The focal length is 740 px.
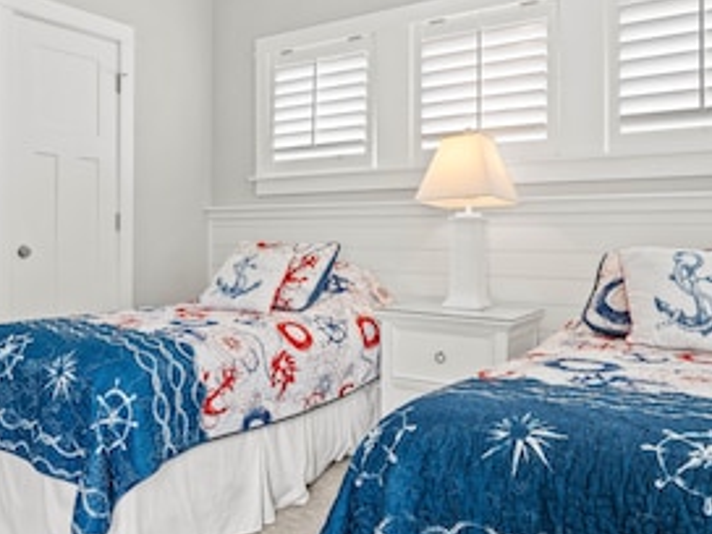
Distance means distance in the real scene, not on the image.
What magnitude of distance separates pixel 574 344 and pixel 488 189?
0.87 meters

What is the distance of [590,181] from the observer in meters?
3.28

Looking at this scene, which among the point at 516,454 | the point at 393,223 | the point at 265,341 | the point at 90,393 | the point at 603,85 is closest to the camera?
the point at 516,454

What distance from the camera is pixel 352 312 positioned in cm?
332

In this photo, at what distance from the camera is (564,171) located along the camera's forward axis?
331cm

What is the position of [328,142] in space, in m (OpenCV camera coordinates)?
(-0.16, -0.68, 4.04)

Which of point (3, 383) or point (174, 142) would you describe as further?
point (174, 142)

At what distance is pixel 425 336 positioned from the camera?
9.90 ft

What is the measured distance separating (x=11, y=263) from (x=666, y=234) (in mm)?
2910

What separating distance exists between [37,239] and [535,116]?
8.01ft

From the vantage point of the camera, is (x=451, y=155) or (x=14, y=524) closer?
(x=14, y=524)

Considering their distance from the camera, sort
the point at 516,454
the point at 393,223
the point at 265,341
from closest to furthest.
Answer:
the point at 516,454 → the point at 265,341 → the point at 393,223

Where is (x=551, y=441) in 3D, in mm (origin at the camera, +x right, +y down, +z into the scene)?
(345, 312, 1372)

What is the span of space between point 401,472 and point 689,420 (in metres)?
0.53

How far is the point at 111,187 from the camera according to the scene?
3.92m

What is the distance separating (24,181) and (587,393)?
9.45 feet

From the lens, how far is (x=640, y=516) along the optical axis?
4.10 ft

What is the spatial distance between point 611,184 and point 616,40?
1.97 ft

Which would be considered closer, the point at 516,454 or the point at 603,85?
the point at 516,454

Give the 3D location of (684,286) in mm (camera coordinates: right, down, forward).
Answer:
(1036, 61, 2461)

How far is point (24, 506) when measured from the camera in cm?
230

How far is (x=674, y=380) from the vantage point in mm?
1802

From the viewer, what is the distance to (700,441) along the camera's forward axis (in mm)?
1316
